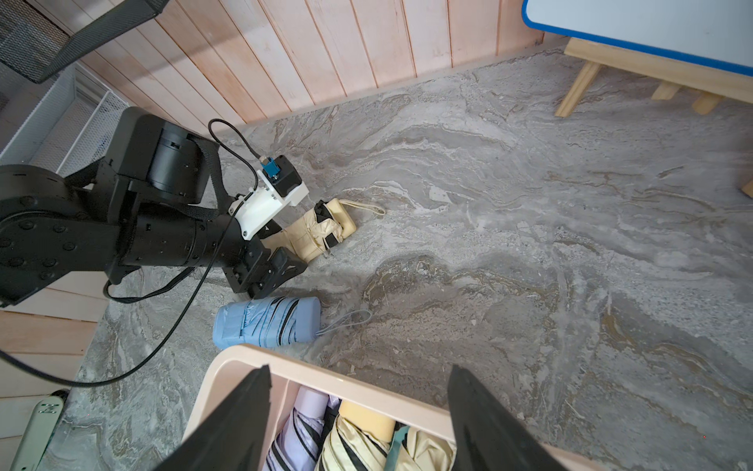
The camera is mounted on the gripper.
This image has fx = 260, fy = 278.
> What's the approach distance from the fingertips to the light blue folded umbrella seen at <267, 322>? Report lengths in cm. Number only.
20.2
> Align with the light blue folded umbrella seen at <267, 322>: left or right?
left
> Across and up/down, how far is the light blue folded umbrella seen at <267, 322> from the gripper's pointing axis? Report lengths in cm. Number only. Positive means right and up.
(-12.8, -17.0)
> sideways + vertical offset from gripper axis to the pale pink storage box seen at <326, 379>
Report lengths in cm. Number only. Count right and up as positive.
(-2.7, -8.7)
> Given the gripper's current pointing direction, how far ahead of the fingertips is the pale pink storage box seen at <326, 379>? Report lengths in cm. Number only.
6.4
